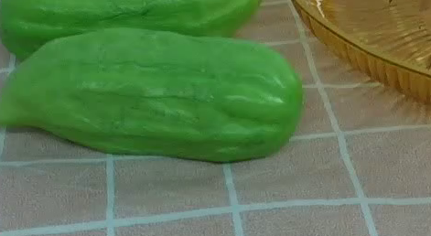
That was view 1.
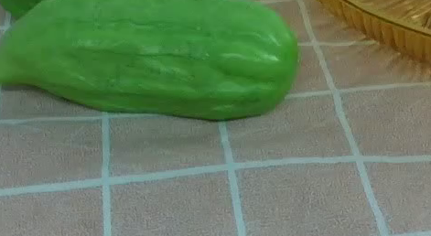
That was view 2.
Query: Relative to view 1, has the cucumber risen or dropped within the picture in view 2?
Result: risen
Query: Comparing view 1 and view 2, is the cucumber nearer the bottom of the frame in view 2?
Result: no
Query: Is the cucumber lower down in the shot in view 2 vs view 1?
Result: no
